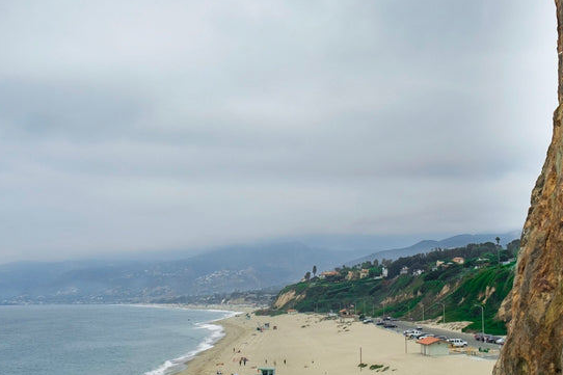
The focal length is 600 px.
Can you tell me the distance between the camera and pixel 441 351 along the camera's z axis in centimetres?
5319

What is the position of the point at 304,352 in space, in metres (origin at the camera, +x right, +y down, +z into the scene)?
(2.79, 19.22, 68.37)

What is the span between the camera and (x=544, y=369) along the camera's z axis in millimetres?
5755

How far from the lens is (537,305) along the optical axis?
6.17 metres

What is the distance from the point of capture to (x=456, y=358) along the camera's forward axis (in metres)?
48.6

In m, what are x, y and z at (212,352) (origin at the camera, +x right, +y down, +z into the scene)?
(-8.38, 20.66, 74.98)

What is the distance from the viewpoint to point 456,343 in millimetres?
55805

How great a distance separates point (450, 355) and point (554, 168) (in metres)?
48.4

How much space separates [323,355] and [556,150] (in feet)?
194

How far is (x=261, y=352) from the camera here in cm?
7132

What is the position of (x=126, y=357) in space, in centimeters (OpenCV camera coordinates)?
(-1809, 2036, 7293)

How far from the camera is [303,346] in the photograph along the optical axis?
2962 inches

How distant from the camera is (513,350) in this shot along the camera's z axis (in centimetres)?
644

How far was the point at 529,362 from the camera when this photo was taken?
6.04m
